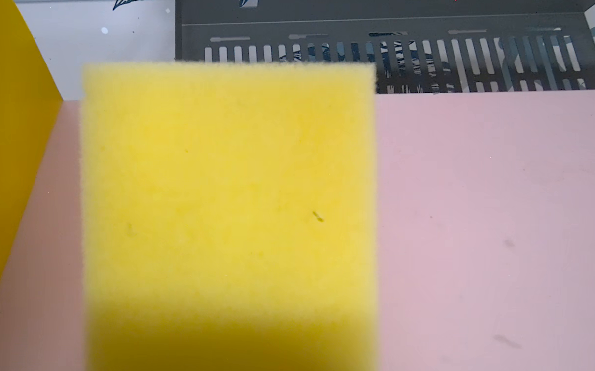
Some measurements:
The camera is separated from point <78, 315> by 0.106m.
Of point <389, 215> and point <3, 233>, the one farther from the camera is point <389, 215>.
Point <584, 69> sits 0.384m from the camera.
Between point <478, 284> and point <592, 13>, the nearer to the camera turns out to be point <478, 284>.
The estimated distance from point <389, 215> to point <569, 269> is 0.069m.
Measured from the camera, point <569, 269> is 0.156m away.
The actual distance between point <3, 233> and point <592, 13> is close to 0.512m.
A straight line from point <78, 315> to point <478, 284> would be 0.152m long.
